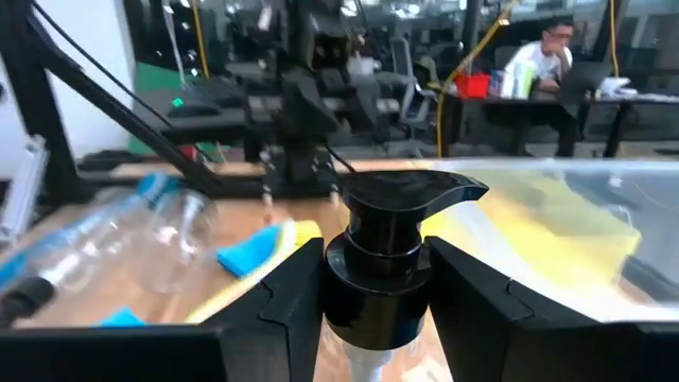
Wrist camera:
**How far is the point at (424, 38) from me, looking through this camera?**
About 3.51 m

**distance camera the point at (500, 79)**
About 2.11 m

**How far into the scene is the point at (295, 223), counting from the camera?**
About 0.40 m

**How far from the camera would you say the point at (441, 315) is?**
About 0.09 m

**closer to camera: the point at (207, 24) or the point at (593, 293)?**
The point at (593, 293)

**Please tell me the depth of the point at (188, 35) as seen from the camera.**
About 3.01 m

